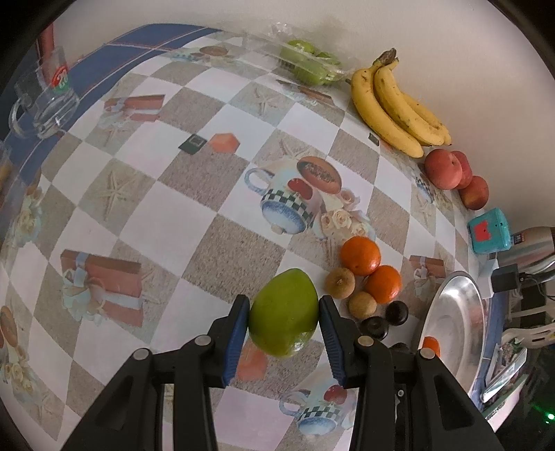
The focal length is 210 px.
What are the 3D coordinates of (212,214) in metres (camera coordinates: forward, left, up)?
(0.168, 0.057, 0.025)

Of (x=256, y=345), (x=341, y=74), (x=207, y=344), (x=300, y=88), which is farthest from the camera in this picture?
(x=300, y=88)

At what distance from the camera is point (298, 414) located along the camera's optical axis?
14.1cm

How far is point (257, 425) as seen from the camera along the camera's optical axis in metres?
0.129

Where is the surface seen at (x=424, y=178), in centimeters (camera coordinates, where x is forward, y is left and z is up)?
(28.6, -24.0, 11.1)

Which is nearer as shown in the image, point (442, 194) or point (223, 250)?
point (223, 250)

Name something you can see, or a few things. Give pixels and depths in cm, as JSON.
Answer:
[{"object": "steel bowl", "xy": [451, 312], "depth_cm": 23.1}, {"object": "tablecloth", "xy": [145, 222], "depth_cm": 14.8}, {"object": "green mango", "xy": [284, 313], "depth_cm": 10.4}]

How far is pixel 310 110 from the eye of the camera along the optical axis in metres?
0.234

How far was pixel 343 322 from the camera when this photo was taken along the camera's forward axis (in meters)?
0.091

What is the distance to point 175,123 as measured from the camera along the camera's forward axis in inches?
6.96

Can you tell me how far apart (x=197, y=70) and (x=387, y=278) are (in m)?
0.335

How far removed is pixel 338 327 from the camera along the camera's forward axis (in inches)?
3.44

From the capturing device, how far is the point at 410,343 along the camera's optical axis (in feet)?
0.641

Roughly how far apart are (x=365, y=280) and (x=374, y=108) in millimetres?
245

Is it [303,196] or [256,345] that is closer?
[256,345]

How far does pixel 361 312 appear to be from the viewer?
0.550ft

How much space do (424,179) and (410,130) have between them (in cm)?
8.7

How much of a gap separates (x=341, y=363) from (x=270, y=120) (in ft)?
0.771
